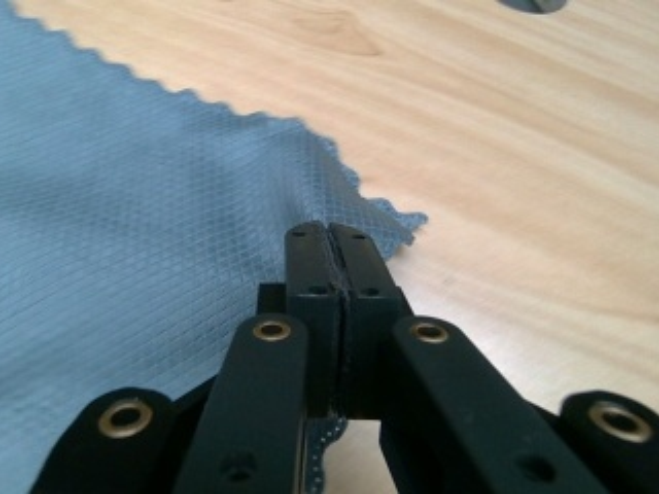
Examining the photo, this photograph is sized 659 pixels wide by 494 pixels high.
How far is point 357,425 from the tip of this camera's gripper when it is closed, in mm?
40

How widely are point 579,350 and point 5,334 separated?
0.530ft

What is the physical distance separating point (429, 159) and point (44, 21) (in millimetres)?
157

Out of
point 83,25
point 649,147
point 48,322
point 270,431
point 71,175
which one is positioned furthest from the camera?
point 649,147

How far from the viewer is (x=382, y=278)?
88mm

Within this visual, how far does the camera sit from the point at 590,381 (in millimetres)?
143

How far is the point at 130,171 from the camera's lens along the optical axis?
0.134 meters

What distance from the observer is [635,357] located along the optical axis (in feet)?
0.491

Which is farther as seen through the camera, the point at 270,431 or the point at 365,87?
the point at 365,87

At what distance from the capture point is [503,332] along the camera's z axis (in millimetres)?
144

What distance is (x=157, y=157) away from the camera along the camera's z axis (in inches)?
5.43

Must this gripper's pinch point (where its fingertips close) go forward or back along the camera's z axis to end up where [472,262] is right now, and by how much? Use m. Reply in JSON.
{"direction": "forward", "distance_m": 0.040}

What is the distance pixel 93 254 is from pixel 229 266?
0.121 feet

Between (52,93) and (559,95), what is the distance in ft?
0.656

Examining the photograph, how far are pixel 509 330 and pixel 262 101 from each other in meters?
0.116

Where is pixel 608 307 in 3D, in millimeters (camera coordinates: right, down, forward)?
(91, 20, 155)

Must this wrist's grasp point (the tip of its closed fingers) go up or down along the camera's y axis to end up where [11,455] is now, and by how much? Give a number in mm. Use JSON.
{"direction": "down", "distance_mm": 35}

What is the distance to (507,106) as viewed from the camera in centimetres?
18.8

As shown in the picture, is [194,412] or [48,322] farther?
[48,322]

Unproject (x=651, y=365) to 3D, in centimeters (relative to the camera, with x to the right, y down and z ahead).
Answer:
(10.0, 3.7, 14.9)

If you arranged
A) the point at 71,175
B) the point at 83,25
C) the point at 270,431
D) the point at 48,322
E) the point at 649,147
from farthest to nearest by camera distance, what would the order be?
the point at 649,147, the point at 83,25, the point at 71,175, the point at 48,322, the point at 270,431

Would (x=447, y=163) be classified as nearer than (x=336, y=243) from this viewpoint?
No

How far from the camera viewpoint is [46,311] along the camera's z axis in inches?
4.04

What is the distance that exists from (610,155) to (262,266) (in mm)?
152

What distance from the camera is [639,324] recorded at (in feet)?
0.509

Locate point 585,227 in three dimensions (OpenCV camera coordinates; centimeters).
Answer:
(9.1, -0.7, 16.9)

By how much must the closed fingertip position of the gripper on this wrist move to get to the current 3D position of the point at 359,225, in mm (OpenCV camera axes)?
(10, -15, 14)
